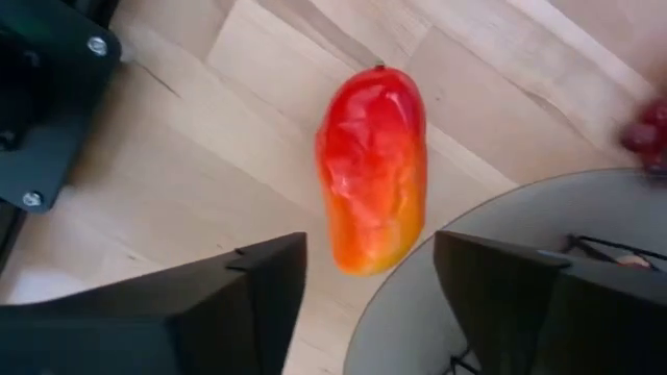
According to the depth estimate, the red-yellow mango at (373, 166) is 172 mm from the camera.
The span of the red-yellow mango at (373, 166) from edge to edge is 59 mm.
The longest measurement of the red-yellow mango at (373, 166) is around 114 mm.
